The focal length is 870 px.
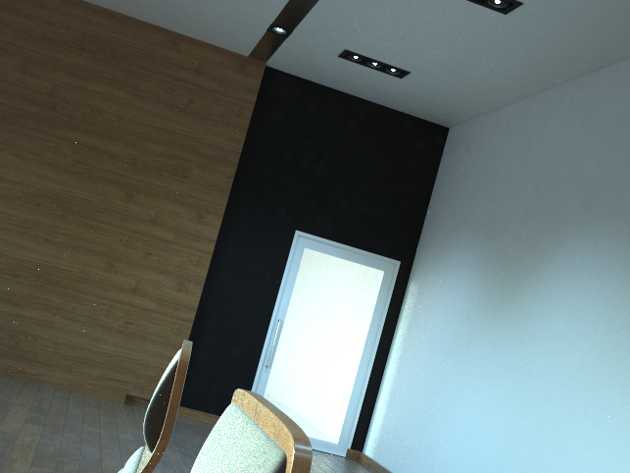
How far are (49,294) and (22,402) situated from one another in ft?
5.26

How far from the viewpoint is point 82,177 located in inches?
333

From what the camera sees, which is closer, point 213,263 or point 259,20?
point 259,20

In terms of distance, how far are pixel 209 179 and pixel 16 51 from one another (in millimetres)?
2222

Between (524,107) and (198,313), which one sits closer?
(524,107)

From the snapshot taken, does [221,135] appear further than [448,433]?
Yes

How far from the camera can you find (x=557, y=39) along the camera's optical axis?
6.46 m

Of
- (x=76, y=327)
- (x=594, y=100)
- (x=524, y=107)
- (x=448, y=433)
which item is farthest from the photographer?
(x=76, y=327)

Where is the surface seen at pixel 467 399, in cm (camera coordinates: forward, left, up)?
(724, -127, -136)

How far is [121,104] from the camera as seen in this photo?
8591 mm

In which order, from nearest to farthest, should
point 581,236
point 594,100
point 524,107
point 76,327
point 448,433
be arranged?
point 581,236 → point 594,100 → point 448,433 → point 524,107 → point 76,327

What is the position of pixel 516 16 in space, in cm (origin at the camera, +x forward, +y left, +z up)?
(623, -141, 154)

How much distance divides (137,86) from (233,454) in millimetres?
8016

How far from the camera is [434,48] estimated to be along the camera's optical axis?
7.29m

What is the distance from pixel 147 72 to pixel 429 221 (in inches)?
130

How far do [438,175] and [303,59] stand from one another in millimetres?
2025

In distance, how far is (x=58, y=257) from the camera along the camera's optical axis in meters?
8.38

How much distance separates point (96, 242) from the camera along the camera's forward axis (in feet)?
27.8

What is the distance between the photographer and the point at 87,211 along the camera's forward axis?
27.8 ft

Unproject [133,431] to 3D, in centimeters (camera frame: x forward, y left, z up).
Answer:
(712, 151, -162)

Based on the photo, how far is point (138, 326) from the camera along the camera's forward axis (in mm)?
8557

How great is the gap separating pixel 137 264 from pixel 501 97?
3.83 metres

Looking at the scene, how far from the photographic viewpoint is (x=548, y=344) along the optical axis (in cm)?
630
